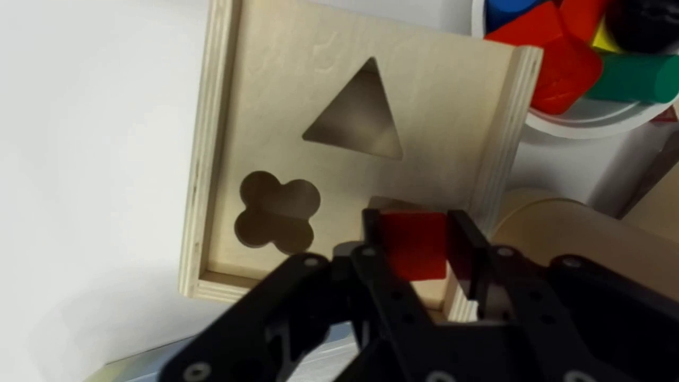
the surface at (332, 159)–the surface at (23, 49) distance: 28.8 cm.
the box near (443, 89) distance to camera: 17.7 cm.
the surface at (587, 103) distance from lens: 28.2 cm.
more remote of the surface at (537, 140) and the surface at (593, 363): The surface at (537, 140).
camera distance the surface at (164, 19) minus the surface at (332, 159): 11.4 cm.
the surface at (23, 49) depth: 30.3 cm.
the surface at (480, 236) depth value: 14.0 cm.
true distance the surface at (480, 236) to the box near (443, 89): 7.3 cm.
